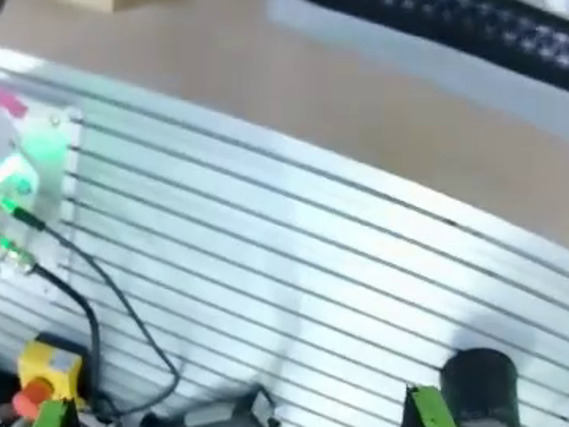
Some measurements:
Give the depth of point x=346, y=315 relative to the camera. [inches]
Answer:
21.7 inches, roughly.
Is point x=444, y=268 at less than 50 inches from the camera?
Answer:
yes
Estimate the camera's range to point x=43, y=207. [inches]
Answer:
I'd say 22.1 inches.
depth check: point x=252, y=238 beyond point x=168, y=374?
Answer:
no
